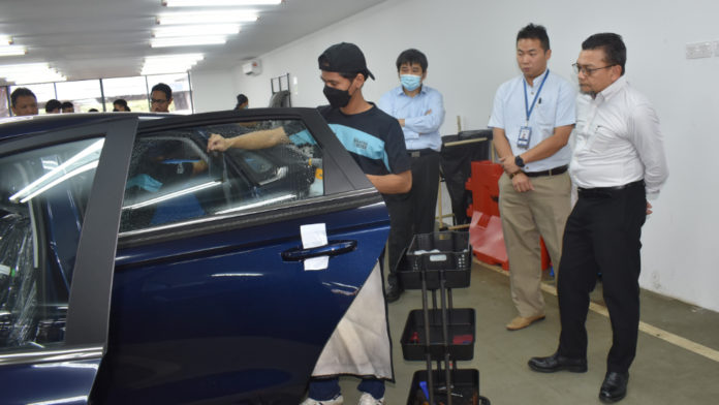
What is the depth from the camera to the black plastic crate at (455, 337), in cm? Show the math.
Edges: (402, 334), (476, 334)
Actual size parallel to the image plane ≈ 26.3 cm
Size in pixels = 476 - 402 = 74 px
Focal length ≈ 580 px
Depth = focal length * actual size / size in pixels = 580 * 26.3 / 74 = 206.1 cm
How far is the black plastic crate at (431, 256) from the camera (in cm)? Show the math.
Edges: (399, 261), (471, 261)
Actual size parallel to the image plane ≈ 23.5 cm
Size in pixels = 471 - 399 = 72 px
Depth = focal length * actual size / size in pixels = 580 * 23.5 / 72 = 189.3 cm
